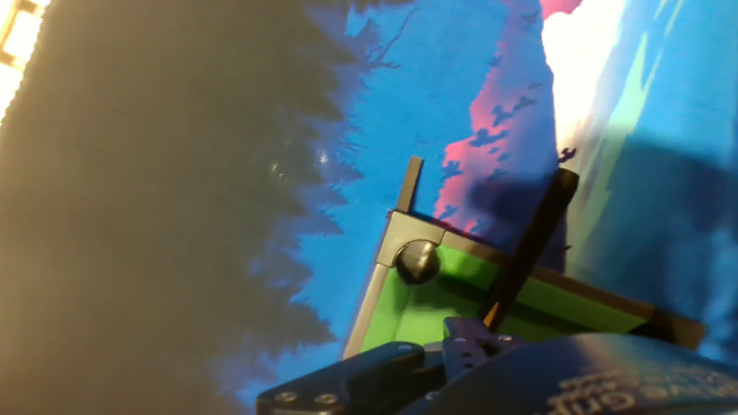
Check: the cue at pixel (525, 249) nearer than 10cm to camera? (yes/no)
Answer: No
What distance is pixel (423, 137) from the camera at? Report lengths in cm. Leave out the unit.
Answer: 42.8
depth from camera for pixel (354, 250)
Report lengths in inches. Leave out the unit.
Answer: 17.0
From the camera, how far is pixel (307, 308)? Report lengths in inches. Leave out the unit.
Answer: 17.0
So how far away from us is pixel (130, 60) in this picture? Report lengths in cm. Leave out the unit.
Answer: 41.8
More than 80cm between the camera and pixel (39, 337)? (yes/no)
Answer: No
